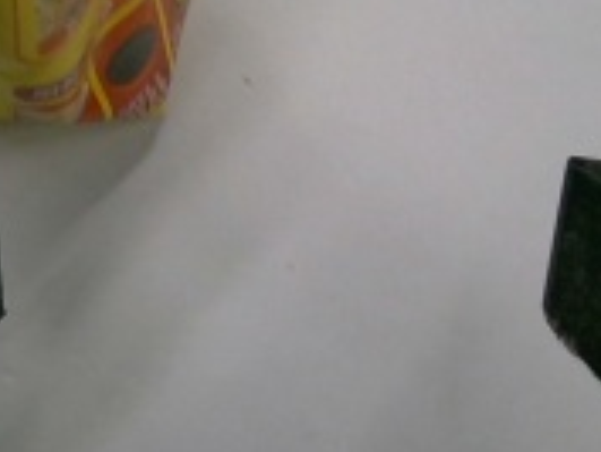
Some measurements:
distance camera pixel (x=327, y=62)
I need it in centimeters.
17.9 cm
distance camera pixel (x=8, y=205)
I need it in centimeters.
13.9 cm
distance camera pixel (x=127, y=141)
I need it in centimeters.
15.3 cm
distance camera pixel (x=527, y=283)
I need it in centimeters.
18.0 cm
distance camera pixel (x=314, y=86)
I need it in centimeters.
17.5 cm
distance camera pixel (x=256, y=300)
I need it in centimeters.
15.3 cm
